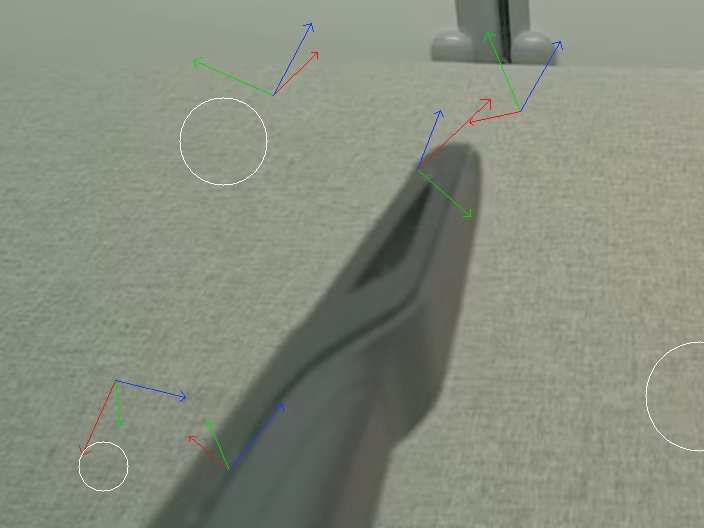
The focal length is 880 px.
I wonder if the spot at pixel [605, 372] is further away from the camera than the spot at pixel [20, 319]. No
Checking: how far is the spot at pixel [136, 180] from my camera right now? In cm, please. 41.0 centimetres
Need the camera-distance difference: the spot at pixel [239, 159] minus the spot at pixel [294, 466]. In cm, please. 33.7 centimetres
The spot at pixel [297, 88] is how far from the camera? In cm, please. 46.9 centimetres
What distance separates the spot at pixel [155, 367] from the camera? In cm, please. 31.8 centimetres
